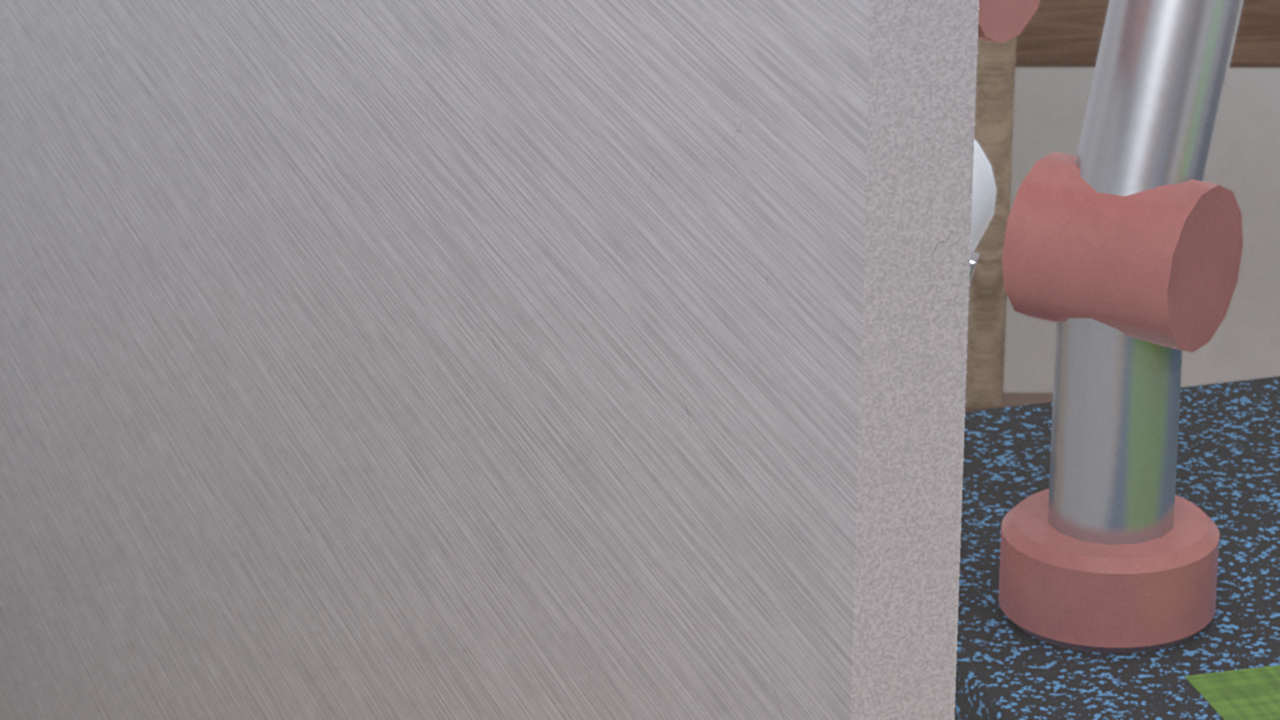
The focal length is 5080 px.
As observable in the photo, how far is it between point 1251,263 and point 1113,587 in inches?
101.51

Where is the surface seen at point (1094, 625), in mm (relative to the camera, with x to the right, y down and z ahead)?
(153, 89, 1707)

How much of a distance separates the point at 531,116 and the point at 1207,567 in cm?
68.9

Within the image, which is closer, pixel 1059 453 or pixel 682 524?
pixel 682 524

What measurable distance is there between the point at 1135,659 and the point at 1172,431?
78 mm

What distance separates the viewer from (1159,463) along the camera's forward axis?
170.7 cm

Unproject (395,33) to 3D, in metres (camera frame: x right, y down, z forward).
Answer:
(-0.057, -0.076, 1.177)

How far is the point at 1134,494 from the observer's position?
1707 mm

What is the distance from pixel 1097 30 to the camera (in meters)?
3.146

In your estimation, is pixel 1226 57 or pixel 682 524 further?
pixel 1226 57

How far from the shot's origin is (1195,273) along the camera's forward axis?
5.498ft

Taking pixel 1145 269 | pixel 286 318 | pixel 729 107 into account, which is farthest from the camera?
pixel 1145 269

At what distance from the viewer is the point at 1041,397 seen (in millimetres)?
3241

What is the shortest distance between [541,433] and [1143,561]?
641mm

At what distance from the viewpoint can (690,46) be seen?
96.3 centimetres

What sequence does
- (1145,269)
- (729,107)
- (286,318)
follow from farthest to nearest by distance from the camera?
(1145,269), (286,318), (729,107)

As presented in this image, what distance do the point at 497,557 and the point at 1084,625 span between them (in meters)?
0.600

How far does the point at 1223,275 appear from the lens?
1.696 meters

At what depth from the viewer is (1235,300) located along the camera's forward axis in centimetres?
426.2

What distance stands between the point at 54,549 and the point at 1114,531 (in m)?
0.355

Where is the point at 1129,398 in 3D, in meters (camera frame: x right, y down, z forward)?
(0.163, 0.013, 1.694)

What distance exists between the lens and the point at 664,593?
1017 millimetres
